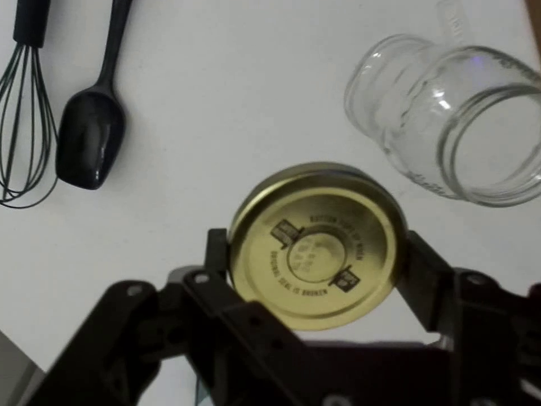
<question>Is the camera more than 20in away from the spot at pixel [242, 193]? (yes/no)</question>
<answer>no</answer>
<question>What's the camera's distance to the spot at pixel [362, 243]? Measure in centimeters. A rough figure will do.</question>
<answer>about 15cm</answer>
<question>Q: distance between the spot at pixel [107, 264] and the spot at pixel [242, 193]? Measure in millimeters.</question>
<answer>about 163mm</answer>
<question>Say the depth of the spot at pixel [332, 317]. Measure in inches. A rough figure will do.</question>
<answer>about 6in</answer>
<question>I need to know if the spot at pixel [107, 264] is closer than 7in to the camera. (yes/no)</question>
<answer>no</answer>
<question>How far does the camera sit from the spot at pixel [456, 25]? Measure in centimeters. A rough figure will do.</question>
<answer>about 35cm</answer>
